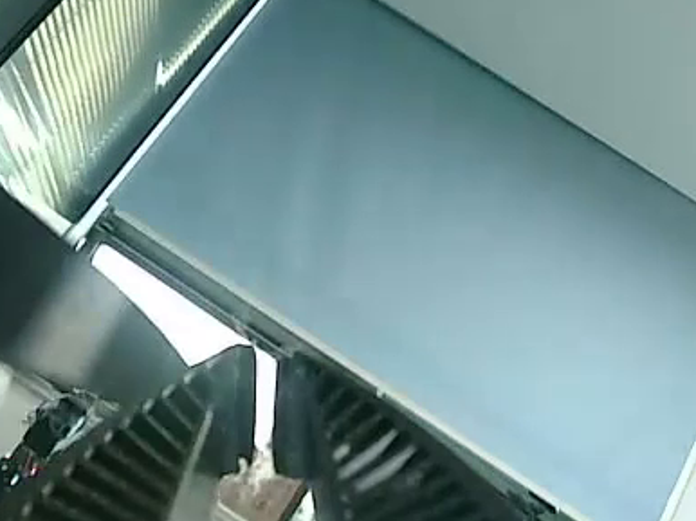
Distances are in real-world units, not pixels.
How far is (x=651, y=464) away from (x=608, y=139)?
2.340 feet

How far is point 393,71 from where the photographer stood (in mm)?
1934

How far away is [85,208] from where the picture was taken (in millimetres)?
1735

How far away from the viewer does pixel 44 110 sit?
132.5 cm

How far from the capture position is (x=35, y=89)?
1.25m

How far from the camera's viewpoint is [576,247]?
6.204ft

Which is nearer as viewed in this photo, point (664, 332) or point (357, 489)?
point (357, 489)

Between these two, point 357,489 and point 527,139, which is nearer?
point 357,489

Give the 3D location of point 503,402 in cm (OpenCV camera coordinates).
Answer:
(32.9, 30.2, 178.8)

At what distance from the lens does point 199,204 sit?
1803 mm

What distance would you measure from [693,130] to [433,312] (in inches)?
25.76

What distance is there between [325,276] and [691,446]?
0.85 m

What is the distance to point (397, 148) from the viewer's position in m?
1.89

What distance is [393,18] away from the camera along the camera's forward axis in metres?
1.97

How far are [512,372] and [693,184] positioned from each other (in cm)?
59.1

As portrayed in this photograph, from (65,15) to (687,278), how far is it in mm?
1441

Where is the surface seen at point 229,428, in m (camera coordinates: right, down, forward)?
(-0.018, 0.025, 0.124)

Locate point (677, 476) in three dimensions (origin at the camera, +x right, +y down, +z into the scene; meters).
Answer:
(0.687, 0.452, 1.807)

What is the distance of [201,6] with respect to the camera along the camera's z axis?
5.303 ft

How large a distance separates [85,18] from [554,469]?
1.28m

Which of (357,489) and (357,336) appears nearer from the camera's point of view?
(357,489)
